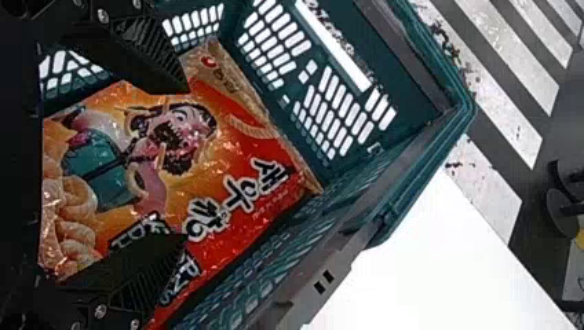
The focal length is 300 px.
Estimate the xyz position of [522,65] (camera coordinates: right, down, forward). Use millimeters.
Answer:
(1936, -829, 2484)

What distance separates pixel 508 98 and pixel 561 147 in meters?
0.608

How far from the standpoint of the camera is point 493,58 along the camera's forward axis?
2288mm

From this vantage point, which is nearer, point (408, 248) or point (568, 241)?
point (408, 248)

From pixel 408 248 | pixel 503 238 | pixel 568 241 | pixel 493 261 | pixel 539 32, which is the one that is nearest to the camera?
pixel 408 248

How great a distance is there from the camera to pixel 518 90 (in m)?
2.288

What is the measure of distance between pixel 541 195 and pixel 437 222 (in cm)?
213.5

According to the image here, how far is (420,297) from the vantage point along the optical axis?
1.038 ft

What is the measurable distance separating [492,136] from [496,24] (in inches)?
50.39

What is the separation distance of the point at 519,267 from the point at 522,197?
1.806m

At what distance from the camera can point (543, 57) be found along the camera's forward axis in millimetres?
2728

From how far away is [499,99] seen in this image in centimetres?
210.5

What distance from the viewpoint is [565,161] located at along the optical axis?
219.5cm

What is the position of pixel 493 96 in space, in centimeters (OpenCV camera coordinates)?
(141.7, -47.0, 208.1)

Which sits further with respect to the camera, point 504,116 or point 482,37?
point 482,37

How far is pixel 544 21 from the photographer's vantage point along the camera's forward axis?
3.072m

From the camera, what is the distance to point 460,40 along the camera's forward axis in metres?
2.150

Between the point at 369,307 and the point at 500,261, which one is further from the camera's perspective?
the point at 500,261

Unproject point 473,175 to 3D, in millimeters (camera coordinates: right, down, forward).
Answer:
(1018, 66, 1670)

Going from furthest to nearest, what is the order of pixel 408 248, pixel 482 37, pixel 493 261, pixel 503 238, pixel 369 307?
pixel 482 37, pixel 503 238, pixel 493 261, pixel 408 248, pixel 369 307

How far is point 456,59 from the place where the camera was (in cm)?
202.8

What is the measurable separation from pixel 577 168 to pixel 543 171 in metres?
0.512

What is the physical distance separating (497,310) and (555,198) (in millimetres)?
2120
